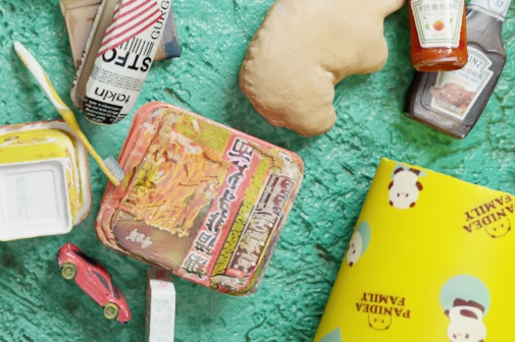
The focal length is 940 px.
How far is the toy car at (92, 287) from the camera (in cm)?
99.5
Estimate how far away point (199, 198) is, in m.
0.939
